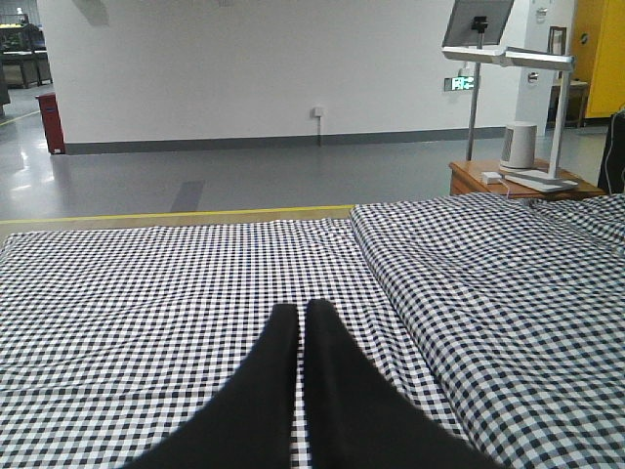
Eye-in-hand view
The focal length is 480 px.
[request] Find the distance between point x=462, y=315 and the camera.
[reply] About 33.2 inches
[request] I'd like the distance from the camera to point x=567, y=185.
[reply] About 67.8 inches
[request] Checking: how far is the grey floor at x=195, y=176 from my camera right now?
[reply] About 153.9 inches
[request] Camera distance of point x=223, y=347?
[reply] About 35.2 inches
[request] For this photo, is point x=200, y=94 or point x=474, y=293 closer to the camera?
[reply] Point x=474, y=293
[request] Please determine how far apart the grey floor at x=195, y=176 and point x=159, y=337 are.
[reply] About 121.4 inches
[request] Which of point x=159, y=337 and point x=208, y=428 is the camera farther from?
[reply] Point x=159, y=337
